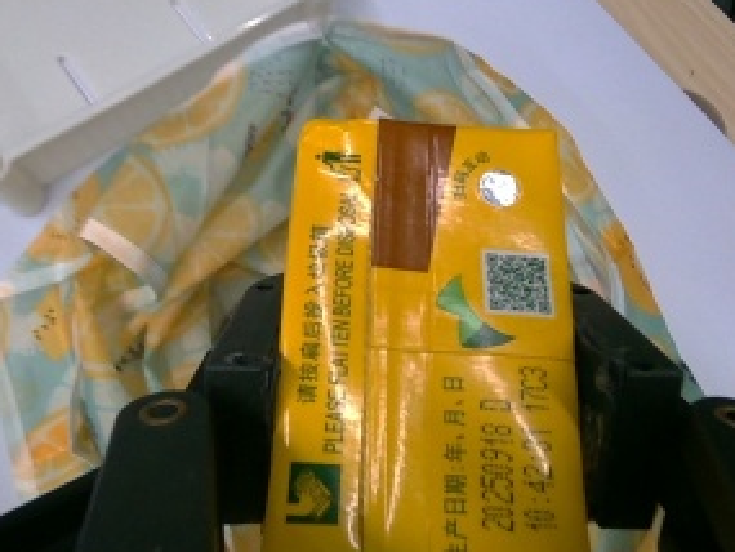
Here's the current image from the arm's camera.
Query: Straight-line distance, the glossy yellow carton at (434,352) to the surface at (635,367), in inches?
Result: 1.0 inches
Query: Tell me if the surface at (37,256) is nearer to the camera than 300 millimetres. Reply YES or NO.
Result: YES
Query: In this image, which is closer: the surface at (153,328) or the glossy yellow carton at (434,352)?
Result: the glossy yellow carton at (434,352)
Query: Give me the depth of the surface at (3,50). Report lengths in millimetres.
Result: 272 millimetres
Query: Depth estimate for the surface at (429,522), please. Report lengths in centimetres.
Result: 7.1 centimetres
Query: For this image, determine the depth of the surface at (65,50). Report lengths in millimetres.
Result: 276 millimetres
